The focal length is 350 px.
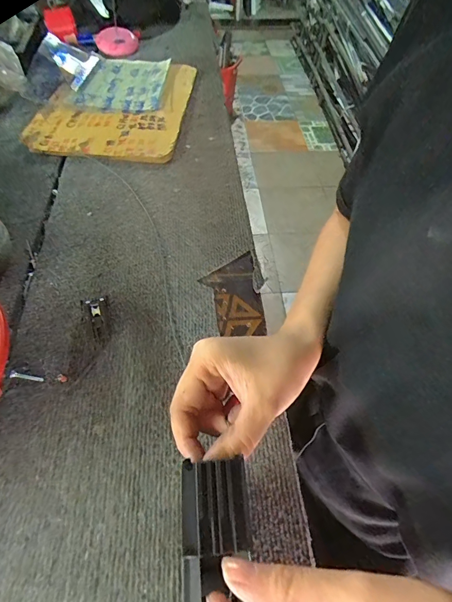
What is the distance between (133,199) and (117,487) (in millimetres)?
358

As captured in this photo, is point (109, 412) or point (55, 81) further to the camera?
point (55, 81)

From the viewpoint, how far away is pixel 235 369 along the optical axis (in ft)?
0.768

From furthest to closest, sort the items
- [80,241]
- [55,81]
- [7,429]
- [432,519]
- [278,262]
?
[278,262]
[55,81]
[80,241]
[7,429]
[432,519]

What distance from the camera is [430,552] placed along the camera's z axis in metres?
0.216

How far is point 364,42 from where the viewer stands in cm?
218.5

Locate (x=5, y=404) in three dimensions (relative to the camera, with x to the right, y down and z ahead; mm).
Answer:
(-198, 93, 312)

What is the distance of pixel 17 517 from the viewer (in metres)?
0.263

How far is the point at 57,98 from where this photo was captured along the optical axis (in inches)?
24.87

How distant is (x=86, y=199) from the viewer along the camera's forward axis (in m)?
0.479

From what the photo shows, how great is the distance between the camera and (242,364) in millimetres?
235

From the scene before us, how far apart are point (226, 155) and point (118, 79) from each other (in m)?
0.327

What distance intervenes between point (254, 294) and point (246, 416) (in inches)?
7.84

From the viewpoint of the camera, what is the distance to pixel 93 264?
40.9 cm

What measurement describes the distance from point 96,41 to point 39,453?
812 millimetres

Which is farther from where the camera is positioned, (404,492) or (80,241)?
(80,241)

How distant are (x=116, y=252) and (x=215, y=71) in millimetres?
539

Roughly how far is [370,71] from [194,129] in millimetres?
2070

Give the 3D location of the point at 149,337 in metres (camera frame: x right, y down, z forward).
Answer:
(-0.079, 0.037, 0.358)

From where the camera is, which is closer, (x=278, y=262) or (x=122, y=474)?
(x=122, y=474)

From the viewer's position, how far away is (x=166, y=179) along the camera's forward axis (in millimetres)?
513

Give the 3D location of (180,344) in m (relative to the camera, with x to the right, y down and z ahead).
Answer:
(-0.046, 0.045, 0.356)

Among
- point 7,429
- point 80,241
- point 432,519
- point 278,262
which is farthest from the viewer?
point 278,262
